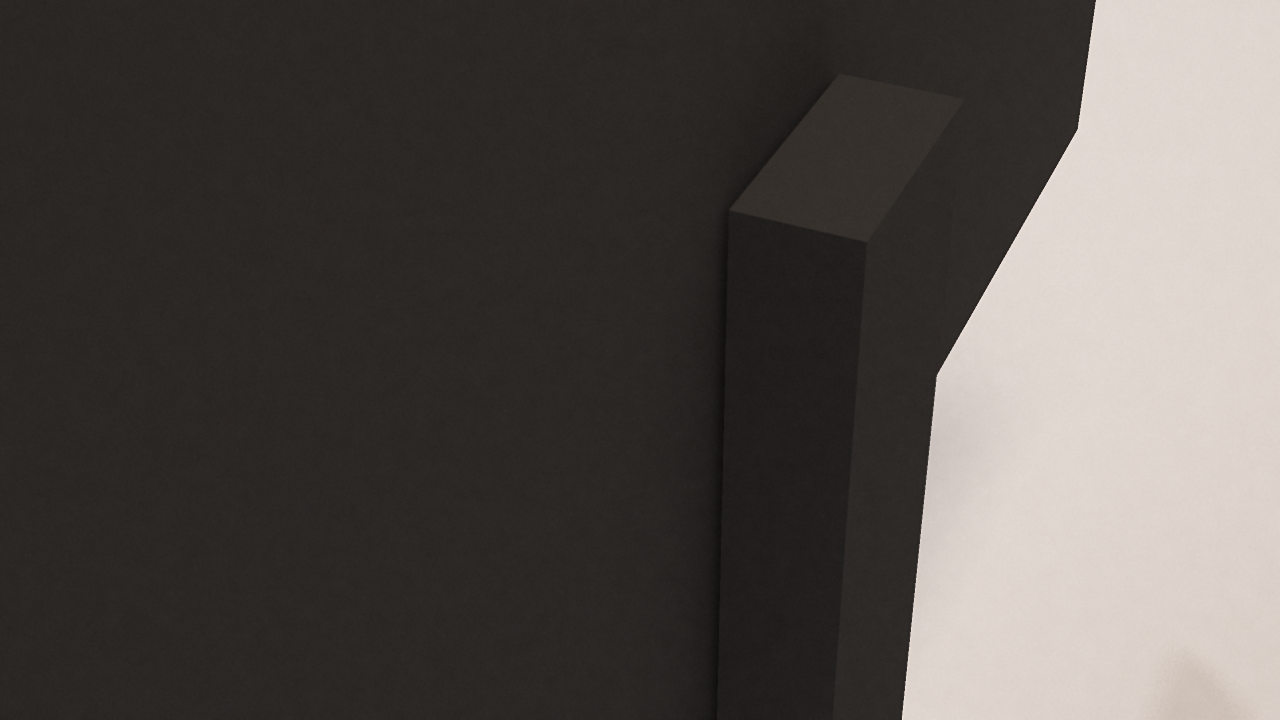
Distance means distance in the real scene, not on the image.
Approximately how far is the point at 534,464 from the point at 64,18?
132 mm

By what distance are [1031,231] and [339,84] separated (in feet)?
2.22

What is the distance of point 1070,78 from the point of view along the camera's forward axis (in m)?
0.61

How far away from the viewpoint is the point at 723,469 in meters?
0.37

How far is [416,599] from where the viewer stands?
0.26m

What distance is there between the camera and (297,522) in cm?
22.6

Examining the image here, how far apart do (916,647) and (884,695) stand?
0.21m

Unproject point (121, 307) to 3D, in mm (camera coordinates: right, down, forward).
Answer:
(-49, -5, 185)

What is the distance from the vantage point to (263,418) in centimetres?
21.3

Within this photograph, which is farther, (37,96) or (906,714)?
(906,714)

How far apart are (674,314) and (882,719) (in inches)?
6.02

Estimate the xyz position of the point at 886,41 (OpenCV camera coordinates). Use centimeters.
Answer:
(5.1, -6.6, 40.6)

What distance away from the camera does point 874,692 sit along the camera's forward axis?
0.42 meters

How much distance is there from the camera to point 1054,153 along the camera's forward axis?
0.62 meters

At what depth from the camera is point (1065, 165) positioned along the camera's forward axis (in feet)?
2.96

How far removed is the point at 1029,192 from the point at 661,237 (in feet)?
1.00

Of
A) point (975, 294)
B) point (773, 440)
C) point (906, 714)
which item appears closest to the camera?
point (773, 440)

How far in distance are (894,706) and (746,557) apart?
92 mm

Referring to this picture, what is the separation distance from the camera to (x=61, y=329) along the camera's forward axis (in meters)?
0.18

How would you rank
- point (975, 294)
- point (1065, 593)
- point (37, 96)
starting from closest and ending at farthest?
point (37, 96) → point (975, 294) → point (1065, 593)

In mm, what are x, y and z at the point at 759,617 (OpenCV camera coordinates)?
(24, 51, 386)

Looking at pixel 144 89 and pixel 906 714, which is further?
pixel 906 714

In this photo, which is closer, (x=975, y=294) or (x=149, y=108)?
(x=149, y=108)
